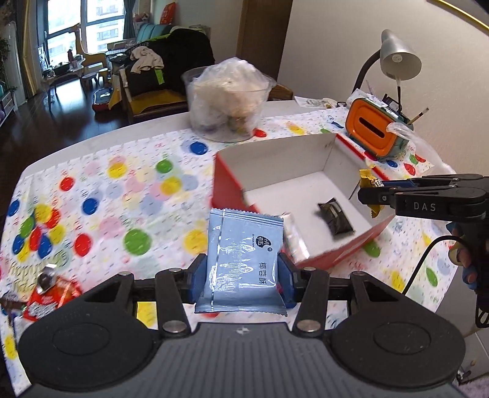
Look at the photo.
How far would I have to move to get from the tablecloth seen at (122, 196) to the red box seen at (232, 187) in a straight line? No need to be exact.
23 cm.
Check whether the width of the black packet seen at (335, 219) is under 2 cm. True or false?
False.
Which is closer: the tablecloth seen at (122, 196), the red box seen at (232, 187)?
The red box.
